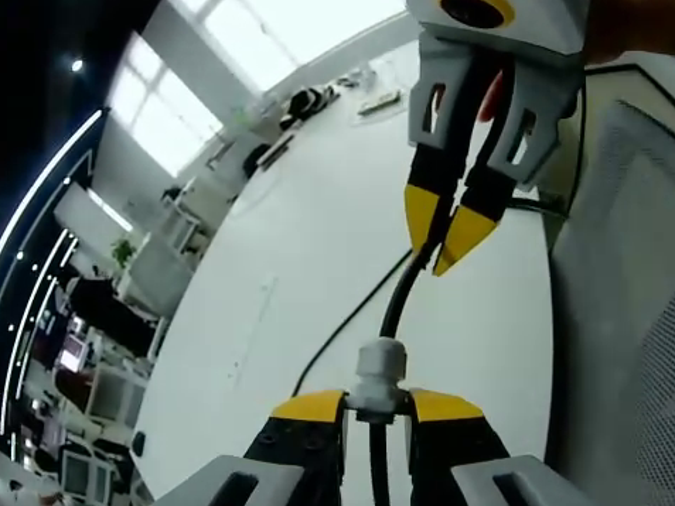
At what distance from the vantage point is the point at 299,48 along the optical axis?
2.030 metres

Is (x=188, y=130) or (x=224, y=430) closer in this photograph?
(x=224, y=430)

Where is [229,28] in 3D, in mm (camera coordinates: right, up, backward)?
(-1011, 1937, -1952)

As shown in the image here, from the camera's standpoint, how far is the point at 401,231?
52.5 cm

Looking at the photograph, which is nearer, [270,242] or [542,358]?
[542,358]

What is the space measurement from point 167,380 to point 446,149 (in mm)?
994

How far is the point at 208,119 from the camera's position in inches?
109.30

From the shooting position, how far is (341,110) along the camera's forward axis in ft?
3.854

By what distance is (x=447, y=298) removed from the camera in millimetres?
389

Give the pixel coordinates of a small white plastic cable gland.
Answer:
[379, 371]

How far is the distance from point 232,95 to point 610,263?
302.8cm

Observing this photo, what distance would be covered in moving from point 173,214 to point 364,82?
2.468 metres

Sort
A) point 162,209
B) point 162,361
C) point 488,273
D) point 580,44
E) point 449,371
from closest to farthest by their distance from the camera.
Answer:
point 580,44
point 449,371
point 488,273
point 162,361
point 162,209

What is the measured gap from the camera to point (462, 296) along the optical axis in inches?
14.83

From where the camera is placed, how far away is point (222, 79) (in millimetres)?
2357

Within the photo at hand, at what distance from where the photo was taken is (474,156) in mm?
520

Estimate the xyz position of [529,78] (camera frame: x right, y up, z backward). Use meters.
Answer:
(0.081, 0.077, -0.093)

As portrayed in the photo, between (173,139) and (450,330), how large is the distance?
3.776 metres
